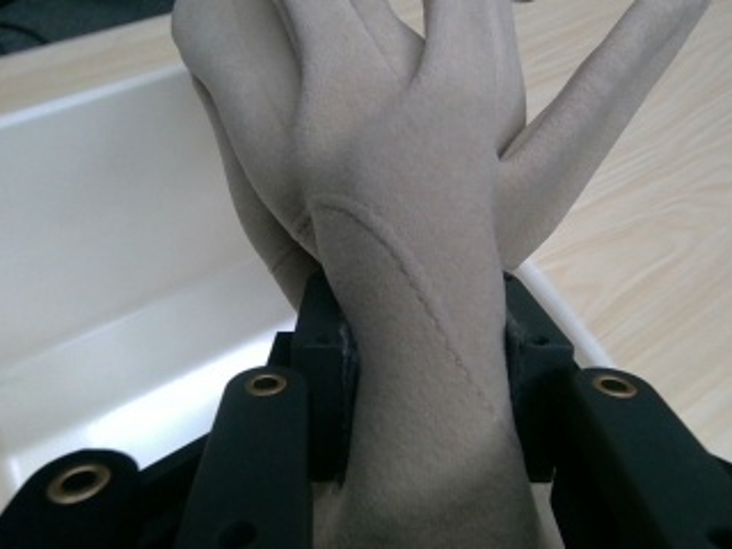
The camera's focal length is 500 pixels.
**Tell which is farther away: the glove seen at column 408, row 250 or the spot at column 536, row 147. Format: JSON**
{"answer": "spot at column 536, row 147"}

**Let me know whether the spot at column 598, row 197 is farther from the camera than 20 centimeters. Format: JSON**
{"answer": true}

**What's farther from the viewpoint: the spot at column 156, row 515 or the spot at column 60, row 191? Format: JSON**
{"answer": "spot at column 60, row 191"}

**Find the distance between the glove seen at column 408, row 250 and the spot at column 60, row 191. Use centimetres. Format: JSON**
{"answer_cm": 18.3}

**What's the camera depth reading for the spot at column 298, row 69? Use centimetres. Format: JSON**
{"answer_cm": 10.0}

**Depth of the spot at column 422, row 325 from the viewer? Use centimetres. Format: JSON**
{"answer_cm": 7.9}

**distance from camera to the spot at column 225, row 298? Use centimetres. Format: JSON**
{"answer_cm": 29.5}

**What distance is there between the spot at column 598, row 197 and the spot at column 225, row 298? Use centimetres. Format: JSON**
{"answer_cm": 27.3}

